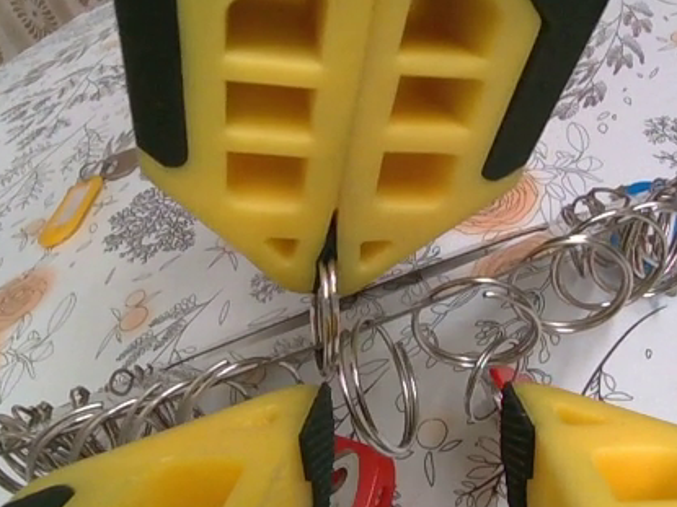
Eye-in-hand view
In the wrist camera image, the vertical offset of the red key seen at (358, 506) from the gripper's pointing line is 2.9 inches down.
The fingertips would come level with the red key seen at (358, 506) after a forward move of 1.5 inches.
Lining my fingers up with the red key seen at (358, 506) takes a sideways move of 0.6 inches left.
